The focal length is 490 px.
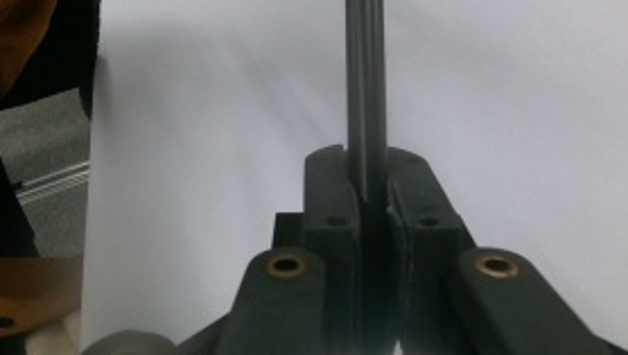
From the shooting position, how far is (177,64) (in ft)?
1.180

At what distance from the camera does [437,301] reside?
0.251ft

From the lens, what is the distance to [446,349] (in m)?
0.077

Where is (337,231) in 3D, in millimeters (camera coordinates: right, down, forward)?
(4, 8, 75)

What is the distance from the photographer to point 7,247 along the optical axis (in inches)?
18.39

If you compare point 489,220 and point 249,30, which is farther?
point 249,30

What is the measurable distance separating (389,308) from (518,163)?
0.177m

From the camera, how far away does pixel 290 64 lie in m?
0.335

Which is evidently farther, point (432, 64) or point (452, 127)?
point (432, 64)

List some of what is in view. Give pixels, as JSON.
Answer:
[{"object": "dark shaft", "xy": [360, 23]}]

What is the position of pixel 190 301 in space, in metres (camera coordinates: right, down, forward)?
(-0.052, 0.053, 0.212)

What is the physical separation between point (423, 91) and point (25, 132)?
1.490 metres

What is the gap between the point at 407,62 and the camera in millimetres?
314

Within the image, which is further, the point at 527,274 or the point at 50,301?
the point at 50,301

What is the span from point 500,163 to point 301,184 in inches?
3.91

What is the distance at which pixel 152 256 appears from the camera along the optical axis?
0.233 meters

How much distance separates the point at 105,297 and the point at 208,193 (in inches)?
2.75

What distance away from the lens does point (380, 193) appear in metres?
0.090
